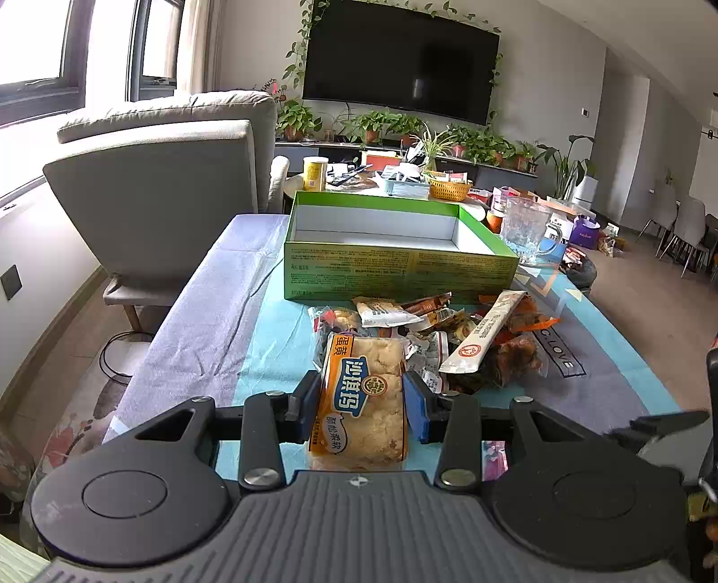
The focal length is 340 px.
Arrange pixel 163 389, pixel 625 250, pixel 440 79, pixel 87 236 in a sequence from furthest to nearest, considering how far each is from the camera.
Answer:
pixel 625 250
pixel 440 79
pixel 87 236
pixel 163 389

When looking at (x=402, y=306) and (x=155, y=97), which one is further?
(x=155, y=97)

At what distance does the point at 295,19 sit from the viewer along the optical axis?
192.6cm

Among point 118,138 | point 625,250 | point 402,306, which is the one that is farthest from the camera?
point 625,250

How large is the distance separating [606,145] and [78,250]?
496.3 cm

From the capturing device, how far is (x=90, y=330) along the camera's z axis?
98.7cm

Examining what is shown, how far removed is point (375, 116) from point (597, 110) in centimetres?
260.1

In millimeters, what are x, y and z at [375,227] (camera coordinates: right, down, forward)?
(28, -122, 551)

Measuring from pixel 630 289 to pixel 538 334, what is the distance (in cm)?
238.2

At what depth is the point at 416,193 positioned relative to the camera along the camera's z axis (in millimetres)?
1131

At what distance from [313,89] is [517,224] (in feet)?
7.988

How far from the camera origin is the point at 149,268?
2.893 feet

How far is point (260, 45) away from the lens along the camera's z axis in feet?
6.605

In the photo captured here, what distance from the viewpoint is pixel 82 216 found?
64.6cm

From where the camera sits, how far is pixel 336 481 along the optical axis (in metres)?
0.060

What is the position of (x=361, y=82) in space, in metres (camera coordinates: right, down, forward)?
(0.019, -1.753, 2.291)

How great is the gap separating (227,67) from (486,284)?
2763 mm

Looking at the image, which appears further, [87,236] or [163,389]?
[87,236]

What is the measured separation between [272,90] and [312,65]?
0.376m

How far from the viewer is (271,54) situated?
81.50 inches

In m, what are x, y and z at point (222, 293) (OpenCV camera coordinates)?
(-0.157, -0.009, 0.367)

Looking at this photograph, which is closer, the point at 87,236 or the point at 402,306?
the point at 402,306

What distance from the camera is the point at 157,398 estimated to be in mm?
229
